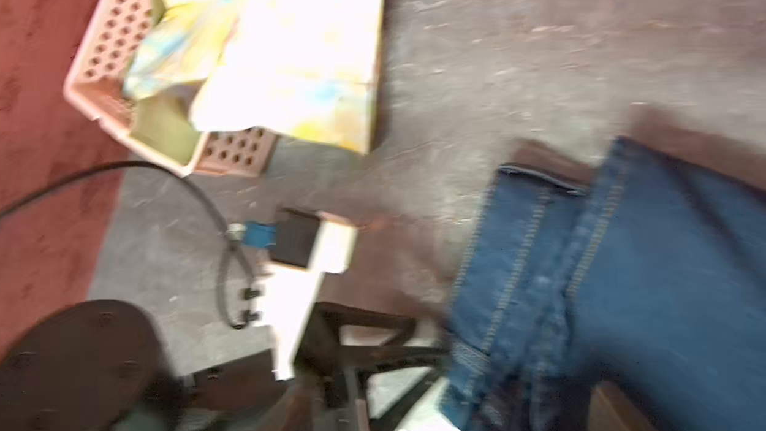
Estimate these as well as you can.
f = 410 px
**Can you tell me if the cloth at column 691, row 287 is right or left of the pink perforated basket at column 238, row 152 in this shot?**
right

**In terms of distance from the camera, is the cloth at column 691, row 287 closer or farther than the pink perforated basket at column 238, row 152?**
closer

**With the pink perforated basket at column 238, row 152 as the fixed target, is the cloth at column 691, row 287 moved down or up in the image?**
up

